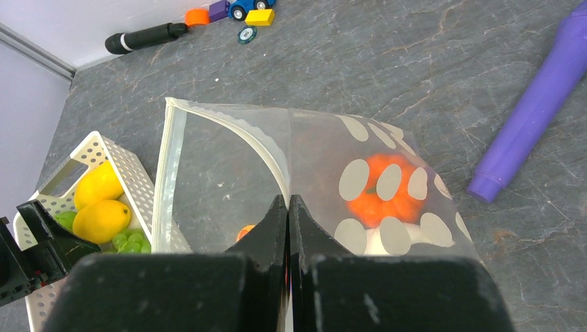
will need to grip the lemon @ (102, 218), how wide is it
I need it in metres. I'd say 0.073 m.
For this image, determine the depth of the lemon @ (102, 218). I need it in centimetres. Maybe 45.2 cm.
